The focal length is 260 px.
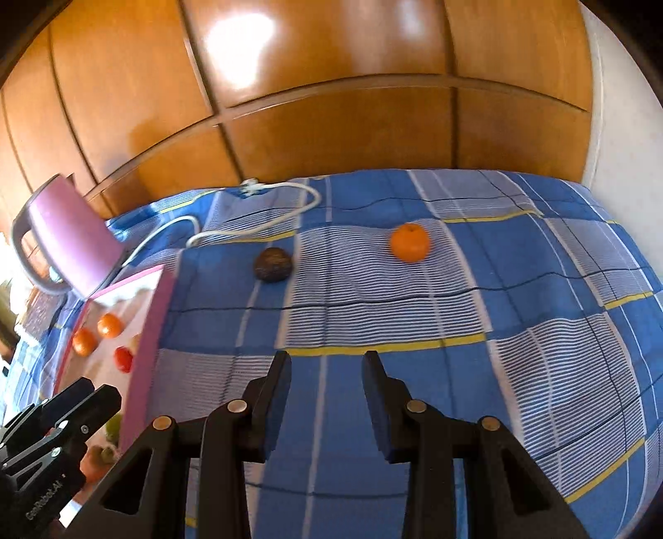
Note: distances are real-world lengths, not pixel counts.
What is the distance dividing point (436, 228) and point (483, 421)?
9.21 inches

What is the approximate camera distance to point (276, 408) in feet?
0.276

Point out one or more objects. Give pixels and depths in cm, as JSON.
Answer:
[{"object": "loose orange", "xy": [409, 243], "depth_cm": 22.7}, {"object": "bare checked blue cloth", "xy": [477, 332], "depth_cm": 17.6}]

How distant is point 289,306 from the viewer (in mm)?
236

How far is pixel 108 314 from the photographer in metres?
0.234

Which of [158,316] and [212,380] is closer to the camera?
[212,380]

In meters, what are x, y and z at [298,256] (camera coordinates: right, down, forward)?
(-0.030, -0.037, 0.280)

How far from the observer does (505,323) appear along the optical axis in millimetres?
172

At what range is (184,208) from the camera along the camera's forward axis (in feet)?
1.417

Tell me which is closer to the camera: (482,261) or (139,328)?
(482,261)

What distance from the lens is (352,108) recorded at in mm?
326

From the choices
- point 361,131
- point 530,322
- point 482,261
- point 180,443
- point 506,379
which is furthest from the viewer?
point 361,131

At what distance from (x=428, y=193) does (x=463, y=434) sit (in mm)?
323

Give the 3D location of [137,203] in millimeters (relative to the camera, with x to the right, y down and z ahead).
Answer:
(-432, -198, 442)

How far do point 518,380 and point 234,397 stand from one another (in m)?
0.217

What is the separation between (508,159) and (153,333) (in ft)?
2.030

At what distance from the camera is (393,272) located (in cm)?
23.7

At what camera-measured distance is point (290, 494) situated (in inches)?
4.80
